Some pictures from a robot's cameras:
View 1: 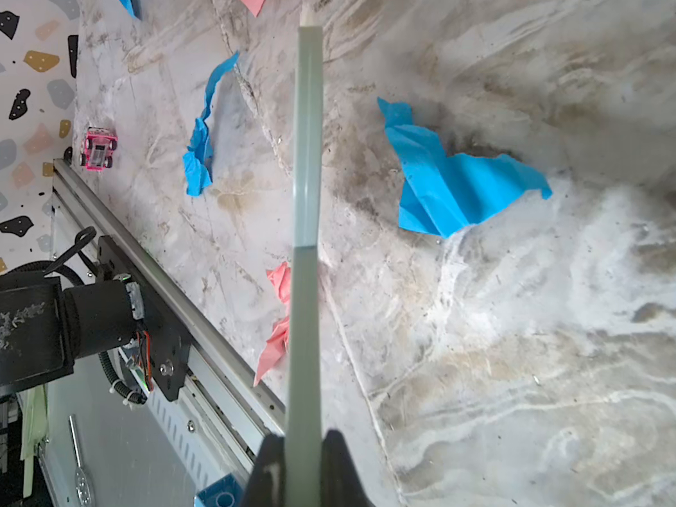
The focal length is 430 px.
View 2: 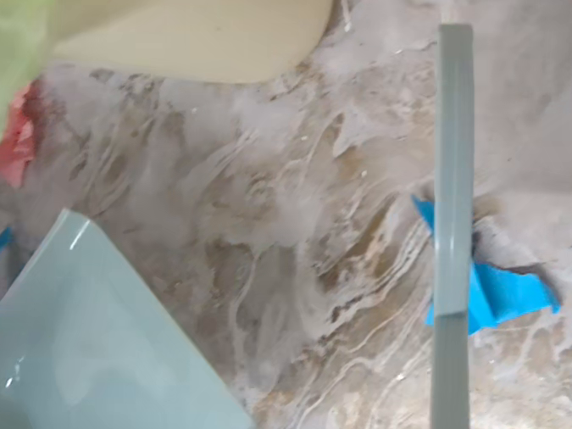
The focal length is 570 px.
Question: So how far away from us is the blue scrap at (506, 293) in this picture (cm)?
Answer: 25.9 centimetres

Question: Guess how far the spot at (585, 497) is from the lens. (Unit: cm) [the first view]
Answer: 18.3 centimetres

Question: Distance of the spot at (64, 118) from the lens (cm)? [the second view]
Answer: 43.2 centimetres

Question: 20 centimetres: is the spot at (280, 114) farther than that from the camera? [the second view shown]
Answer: Yes

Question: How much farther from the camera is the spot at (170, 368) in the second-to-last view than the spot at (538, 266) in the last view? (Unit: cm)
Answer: 13.1 centimetres

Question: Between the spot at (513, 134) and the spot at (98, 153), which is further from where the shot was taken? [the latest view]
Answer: The spot at (98, 153)

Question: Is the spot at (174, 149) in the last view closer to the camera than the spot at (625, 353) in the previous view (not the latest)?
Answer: No

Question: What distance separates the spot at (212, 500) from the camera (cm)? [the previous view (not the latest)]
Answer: 33.0 centimetres

